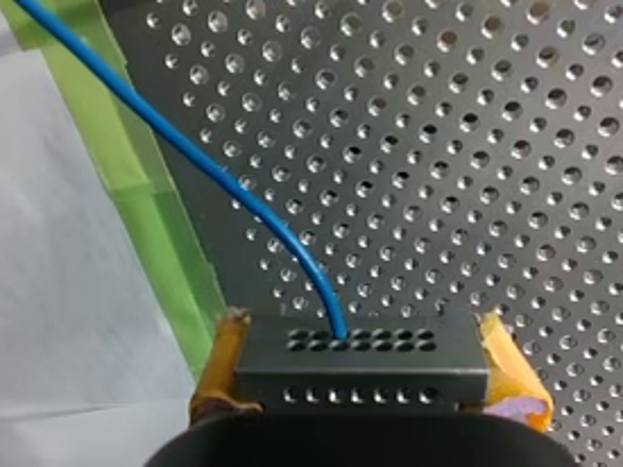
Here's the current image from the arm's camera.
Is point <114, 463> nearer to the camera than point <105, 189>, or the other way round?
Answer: point <105, 189>
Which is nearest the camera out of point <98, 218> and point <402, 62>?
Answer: point <402, 62>
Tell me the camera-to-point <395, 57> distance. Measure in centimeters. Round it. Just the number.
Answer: 32
